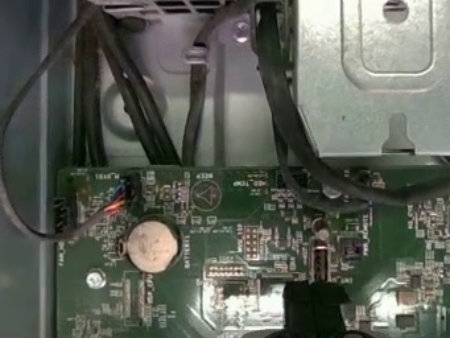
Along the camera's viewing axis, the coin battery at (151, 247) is 8.0 in out.
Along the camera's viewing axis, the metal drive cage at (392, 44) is 5.1 in out.
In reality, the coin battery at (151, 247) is 0.8 in wide.
